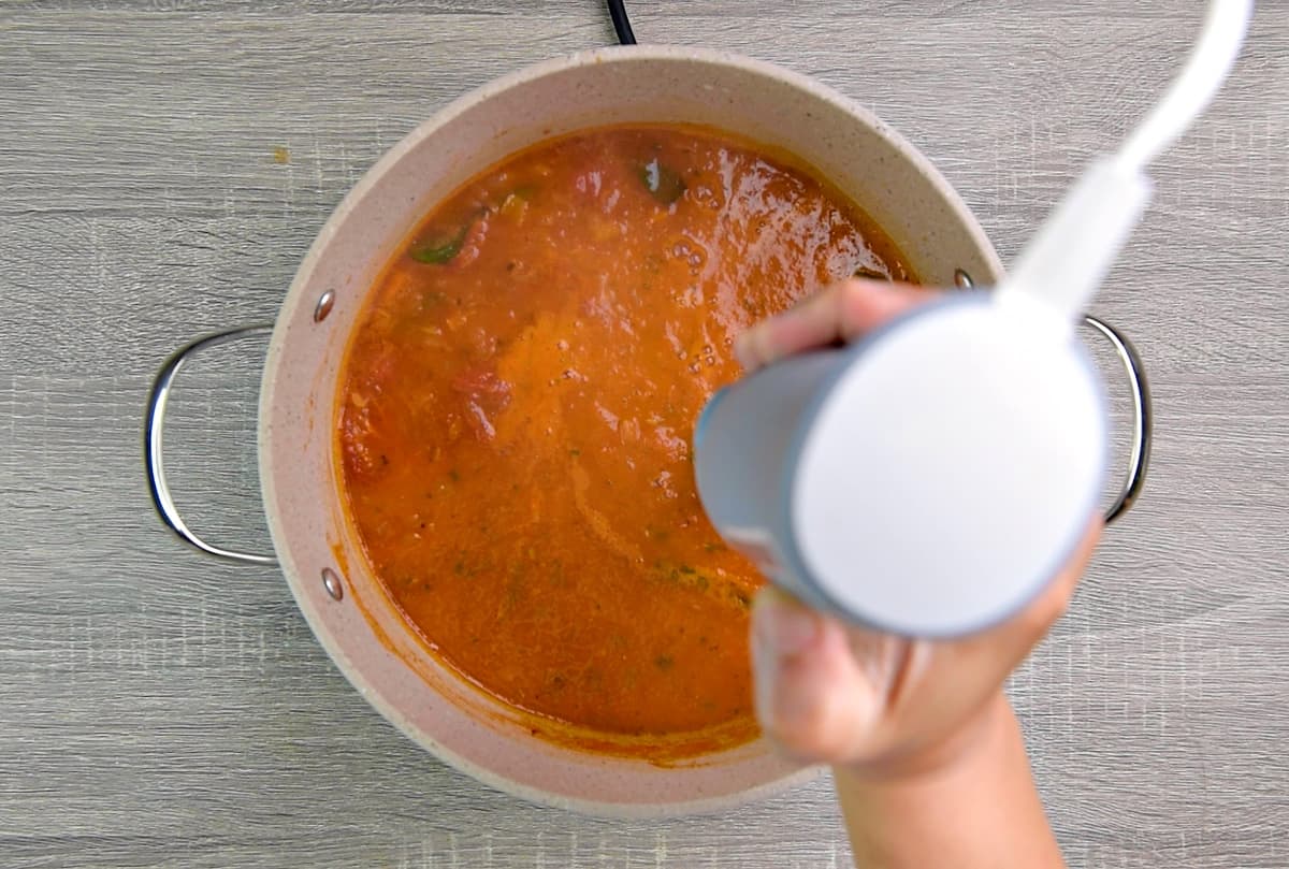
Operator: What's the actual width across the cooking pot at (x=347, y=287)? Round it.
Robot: About 11 in.
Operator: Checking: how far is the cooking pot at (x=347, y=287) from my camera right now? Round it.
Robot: Approximately 20 in.
